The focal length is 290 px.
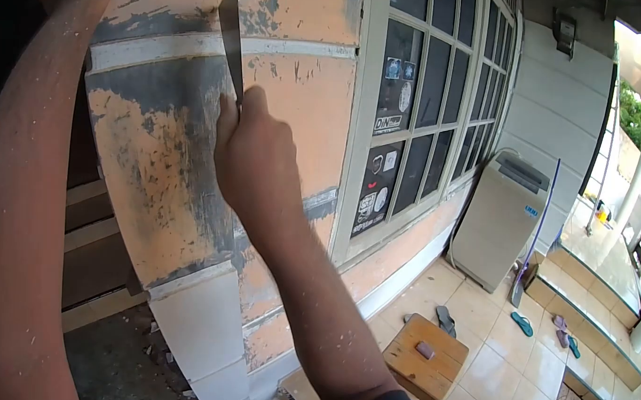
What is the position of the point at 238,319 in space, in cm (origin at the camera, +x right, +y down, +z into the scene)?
(-16.2, 24.2, 53.0)

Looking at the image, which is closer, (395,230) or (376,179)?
(376,179)

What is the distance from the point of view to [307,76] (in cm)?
46.6

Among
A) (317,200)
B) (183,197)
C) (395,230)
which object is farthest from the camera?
(395,230)

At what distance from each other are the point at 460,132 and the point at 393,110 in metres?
0.63

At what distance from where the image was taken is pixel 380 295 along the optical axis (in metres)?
1.46

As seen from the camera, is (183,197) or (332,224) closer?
(183,197)

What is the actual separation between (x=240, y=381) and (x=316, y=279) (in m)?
0.67

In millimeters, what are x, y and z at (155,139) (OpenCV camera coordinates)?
(-177, -69, 272)

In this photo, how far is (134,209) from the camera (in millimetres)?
287

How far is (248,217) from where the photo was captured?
0.761 feet

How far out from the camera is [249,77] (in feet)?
1.28

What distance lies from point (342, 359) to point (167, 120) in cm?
31.7

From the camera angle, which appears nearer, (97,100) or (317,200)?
(97,100)

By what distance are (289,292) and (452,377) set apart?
92.5 centimetres

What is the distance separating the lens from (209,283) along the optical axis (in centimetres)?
43.7

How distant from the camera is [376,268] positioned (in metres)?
1.17

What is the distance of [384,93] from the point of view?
2.218 ft

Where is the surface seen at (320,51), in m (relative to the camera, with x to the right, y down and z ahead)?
(0.009, -0.272, 0.480)

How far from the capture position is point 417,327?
3.250ft

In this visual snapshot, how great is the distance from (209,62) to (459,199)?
1.80 metres

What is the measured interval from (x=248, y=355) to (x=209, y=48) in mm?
853

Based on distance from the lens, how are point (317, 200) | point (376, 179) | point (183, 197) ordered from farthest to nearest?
point (376, 179) > point (317, 200) > point (183, 197)
